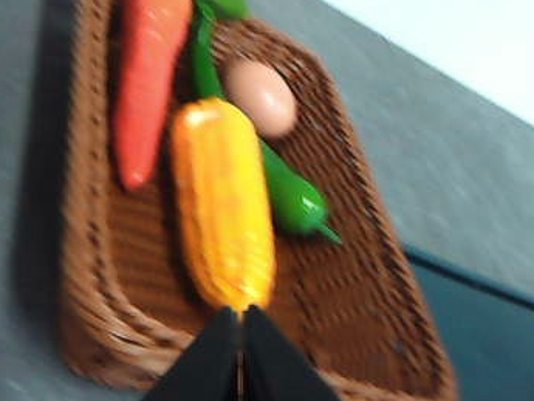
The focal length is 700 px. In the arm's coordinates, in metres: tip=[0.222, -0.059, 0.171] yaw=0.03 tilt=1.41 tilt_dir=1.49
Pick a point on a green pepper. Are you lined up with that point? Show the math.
Green pepper: pixel (293, 202)
Going straight down, the gripper lands: below the picture
Gap right in the picture ≈ 0.102 m
Gap up in the picture ≈ 0.236 m
Picture right, in the arm's axes = (cos(yaw), sin(yaw)) = (cos(0.03), sin(0.03)) = (1.000, 0.030)
Picture up, in the arm's axes = (-sin(yaw), cos(yaw)) = (-0.030, 1.000)
Move = gap right × picture right + gap up × picture up = 0.102 × (1.000, 0.030) + 0.236 × (-0.030, 1.000) = (0.095, 0.239) m
New position = tip + move = (0.222, -0.059) + (0.095, 0.239) = (0.317, 0.180) m
Length of the move = √(0.095² + 0.239²) = 0.257 m
Lined up (within 0.02 m)? 0.257 ≥ 0.02, so no
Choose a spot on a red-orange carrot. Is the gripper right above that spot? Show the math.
Red-orange carrot: pixel (149, 79)
Going straight down, the gripper lands: below the picture
Gap right in the picture ≈ -0.001 m
Gap up in the picture ≈ 0.257 m
Picture right, in the arm's axes = (cos(yaw), sin(yaw)) = (cos(0.03), sin(0.03)) = (1.000, 0.030)
Picture up, in the arm's axes = (-sin(yaw), cos(yaw)) = (-0.030, 1.000)
Move = gap right × picture right + gap up × picture up = -0.001 × (1.000, 0.030) + 0.257 × (-0.030, 1.000) = (-0.009, 0.257) m
New position = tip + move = (0.222, -0.059) + (-0.009, 0.257) = (0.213, 0.198) m
Length of the move = √((-0.009)² + 0.257²) = 0.257 m
Lined up (within 0.02 m)? 0.257 ≥ 0.02, so no
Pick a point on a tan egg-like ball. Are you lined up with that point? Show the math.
Tan egg-like ball: pixel (265, 98)
Going straight down, the gripper lands: below the picture
Gap right in the picture ≈ 0.077 m
Gap up in the picture ≈ 0.318 m
Picture right, in the arm's axes = (cos(yaw), sin(yaw)) = (cos(0.03), sin(0.03)) = (1.000, 0.030)
Picture up, in the arm's axes = (-sin(yaw), cos(yaw)) = (-0.030, 1.000)
Move = gap right × picture right + gap up × picture up = 0.077 × (1.000, 0.030) + 0.318 × (-0.030, 1.000) = (0.067, 0.320) m
New position = tip + move = (0.222, -0.059) + (0.067, 0.320) = (0.289, 0.261) m
Length of the move = √(0.067² + 0.320²) = 0.327 m
Lined up (within 0.02 m)? 0.327 ≥ 0.02, so no
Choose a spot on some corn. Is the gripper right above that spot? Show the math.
Corn: pixel (220, 202)
Going straight down, the gripper lands: below the picture
Gap right in the picture ≈ 0.049 m
Gap up in the picture ≈ 0.185 m
Picture right, in the arm's axes = (cos(yaw), sin(yaw)) = (cos(0.03), sin(0.03)) = (1.000, 0.030)
Picture up, in the arm's axes = (-sin(yaw), cos(yaw)) = (-0.030, 1.000)
Move = gap right × picture right + gap up × picture up = 0.049 × (1.000, 0.030) + 0.185 × (-0.030, 1.000) = (0.043, 0.186) m
New position = tip + move = (0.222, -0.059) + (0.043, 0.186) = (0.265, 0.127) m
Length of the move = √(0.043² + 0.186²) = 0.191 m
Lined up (within 0.02 m)? 0.191 ≥ 0.02, so no
